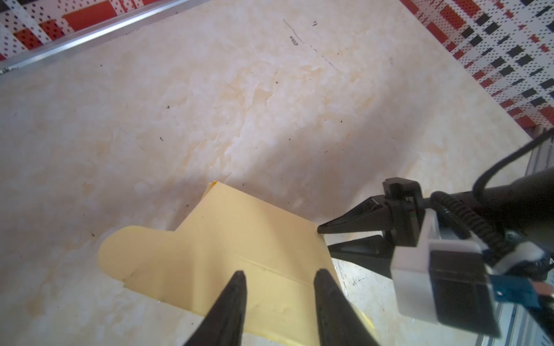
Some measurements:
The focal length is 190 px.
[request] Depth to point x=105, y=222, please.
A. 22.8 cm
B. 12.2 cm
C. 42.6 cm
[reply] A
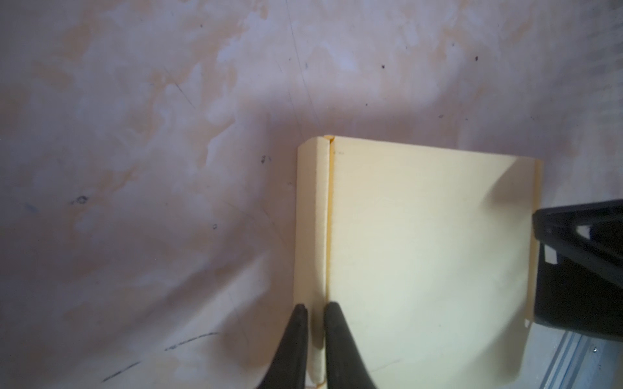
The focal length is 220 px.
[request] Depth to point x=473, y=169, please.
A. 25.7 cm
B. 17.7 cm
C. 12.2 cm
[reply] C
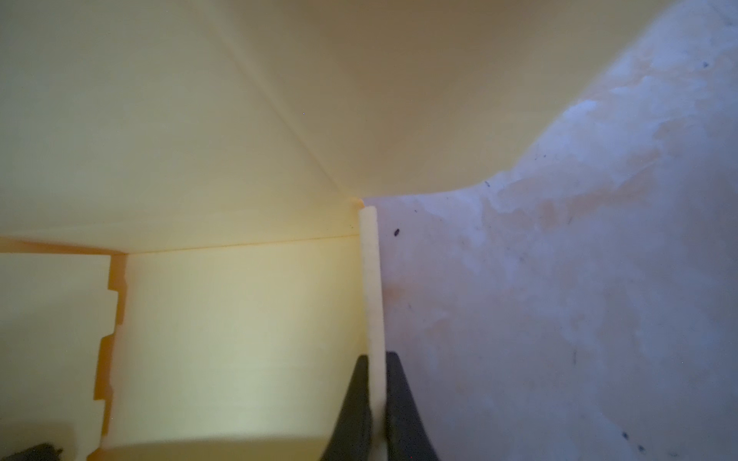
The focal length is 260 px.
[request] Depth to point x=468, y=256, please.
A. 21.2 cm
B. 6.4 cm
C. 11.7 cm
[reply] C
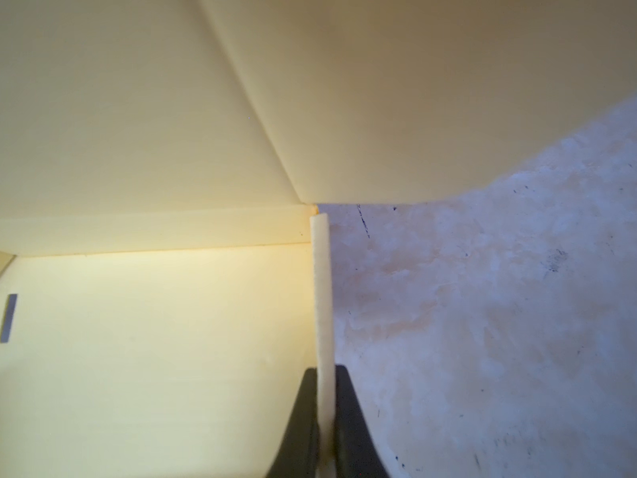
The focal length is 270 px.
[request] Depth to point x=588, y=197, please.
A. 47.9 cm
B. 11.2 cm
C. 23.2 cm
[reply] C
